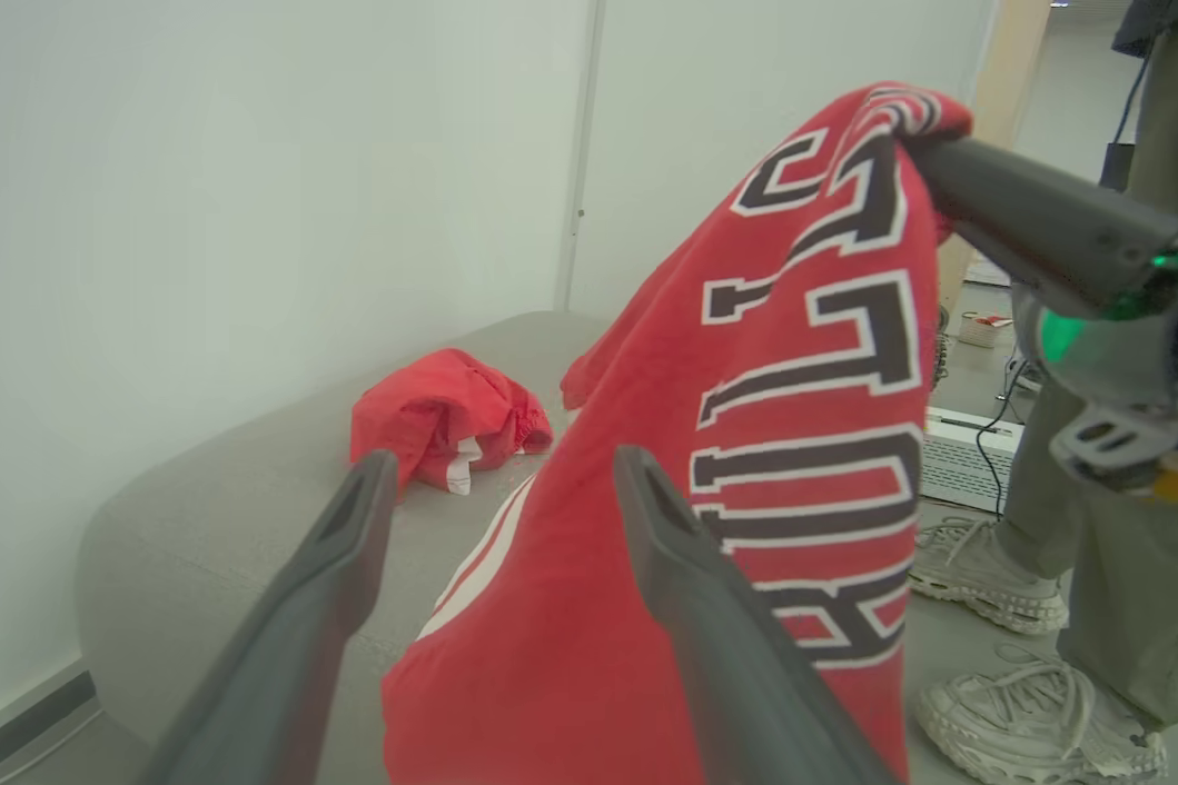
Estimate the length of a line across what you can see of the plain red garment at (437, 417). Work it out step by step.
Real size ≈ 10.7 cm
Edge pixels: (409, 366), (470, 475)
Apparent size = √((470 − 409)² + (475 − 366)²) = 125 px
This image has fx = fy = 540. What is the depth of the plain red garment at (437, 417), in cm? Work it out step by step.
Distance = focal length × real size ÷ apparent size = 540 × 10.7 ÷ 125 = 46.2 cm
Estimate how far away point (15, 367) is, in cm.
51.2
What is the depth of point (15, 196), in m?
0.472
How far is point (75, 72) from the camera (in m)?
0.485
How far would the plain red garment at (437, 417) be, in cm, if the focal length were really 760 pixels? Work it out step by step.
Distance = focal length × real size ÷ apparent size = 760 × 10.7 ÷ 125 = 65.1 cm
